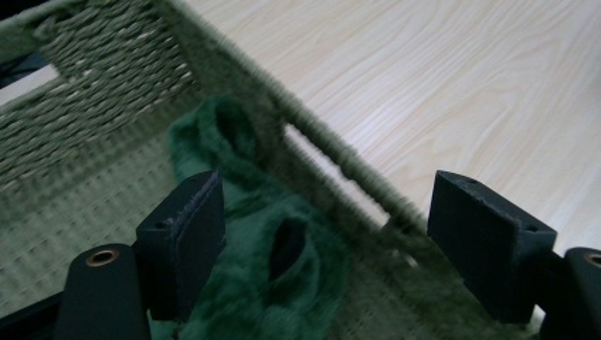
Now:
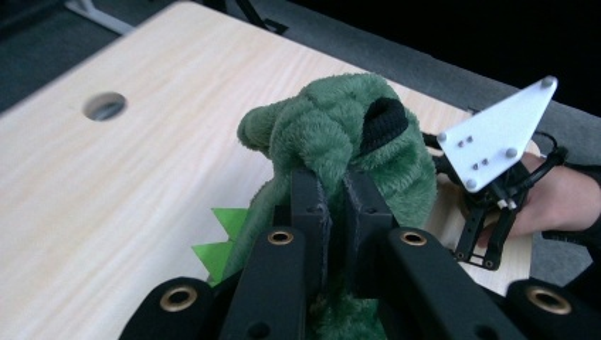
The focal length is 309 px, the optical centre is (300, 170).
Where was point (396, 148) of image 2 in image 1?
moved
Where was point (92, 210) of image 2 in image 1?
[349, 23]
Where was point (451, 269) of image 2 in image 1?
on the gripper
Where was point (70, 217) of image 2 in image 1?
[332, 24]
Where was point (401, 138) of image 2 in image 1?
moved
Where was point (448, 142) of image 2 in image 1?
out of view
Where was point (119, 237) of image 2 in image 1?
[374, 45]
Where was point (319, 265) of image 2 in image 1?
on the gripper
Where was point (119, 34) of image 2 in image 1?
out of view
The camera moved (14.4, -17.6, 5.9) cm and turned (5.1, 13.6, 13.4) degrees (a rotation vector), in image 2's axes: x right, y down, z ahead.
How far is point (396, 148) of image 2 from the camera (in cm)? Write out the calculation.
In image 1: it moved, so can't triangulate
Estimated depth ≈ 12.1 cm
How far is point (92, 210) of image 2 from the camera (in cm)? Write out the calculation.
In image 1: (349, 23)
Lens distortion: small
Corrected for the turn = (349, 23) rotated by (-5.1, -13.6, -13.4) degrees = (244, 56)
Parallax in y = 56 − 210 = -154 px
Pixels from centre = 56 − 170 = -114 px
Depth = (focal length × move down − pixels from centre × move ahead) / parallax = (309 × (-17.6) − (-114) × 5.9) / (-154) = (-5438.4 − (-672.6)) / (-154) = -4765.8 / (-154) = 30.9 cm
